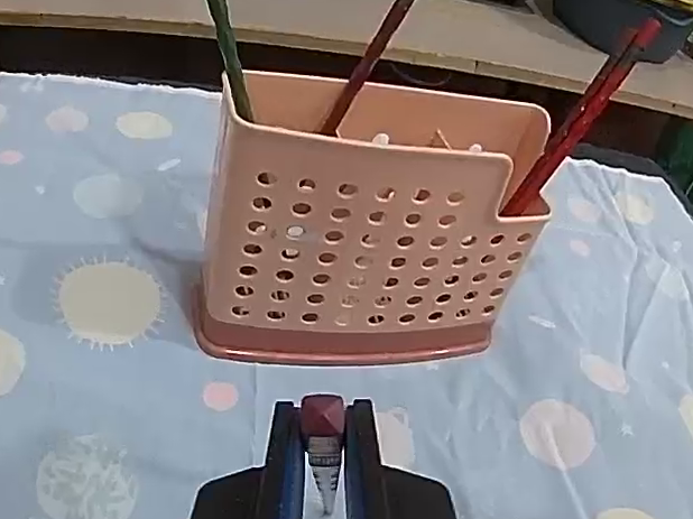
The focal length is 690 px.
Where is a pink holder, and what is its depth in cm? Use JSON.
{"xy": [349, 249], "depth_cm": 34.6}
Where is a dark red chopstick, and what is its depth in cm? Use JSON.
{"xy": [379, 47], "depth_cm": 34.7}
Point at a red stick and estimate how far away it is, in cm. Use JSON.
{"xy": [616, 67], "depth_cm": 37.0}
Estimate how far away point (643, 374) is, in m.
0.431
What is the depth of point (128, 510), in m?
0.299
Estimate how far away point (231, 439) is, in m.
0.342
